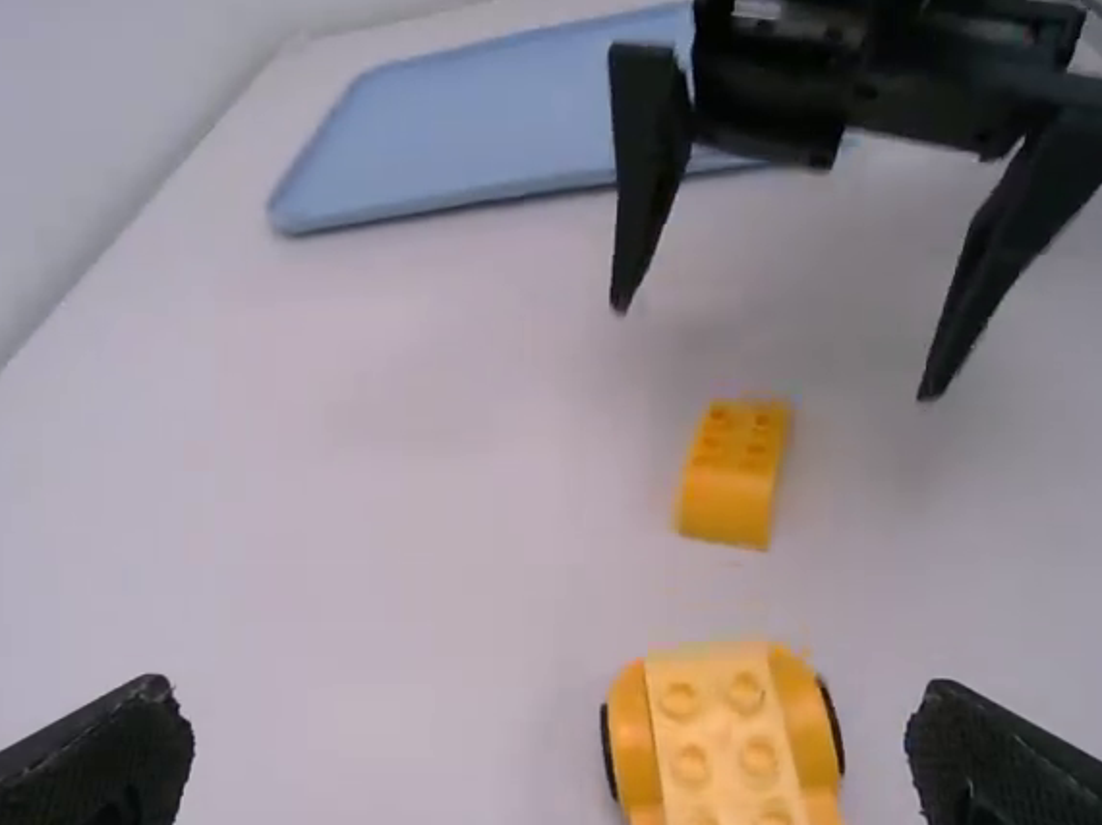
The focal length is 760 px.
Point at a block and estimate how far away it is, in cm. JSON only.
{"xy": [735, 478], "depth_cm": 26.0}
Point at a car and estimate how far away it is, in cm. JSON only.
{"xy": [731, 779], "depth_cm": 17.6}
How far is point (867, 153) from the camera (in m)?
0.429
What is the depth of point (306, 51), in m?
0.800
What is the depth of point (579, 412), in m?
0.330
